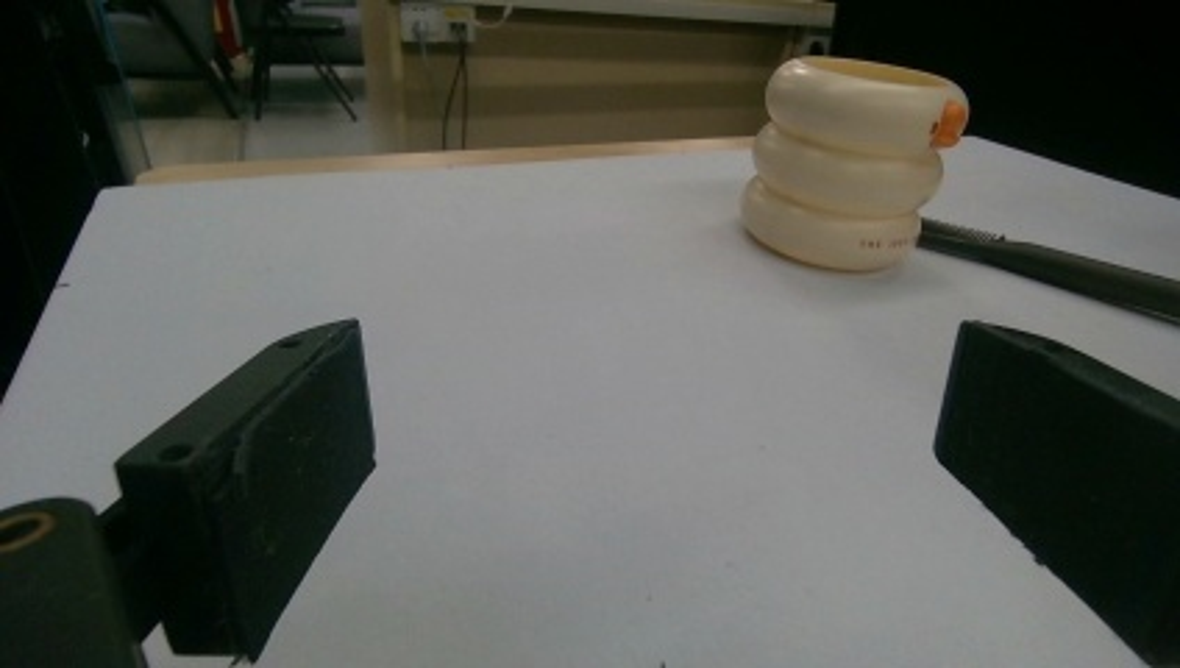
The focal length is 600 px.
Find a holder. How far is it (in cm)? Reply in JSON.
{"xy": [852, 165], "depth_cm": 29.3}
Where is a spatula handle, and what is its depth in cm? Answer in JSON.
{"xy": [1058, 265], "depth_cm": 33.4}
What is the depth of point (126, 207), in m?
0.322
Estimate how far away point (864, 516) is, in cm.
18.2
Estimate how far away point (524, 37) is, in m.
1.513
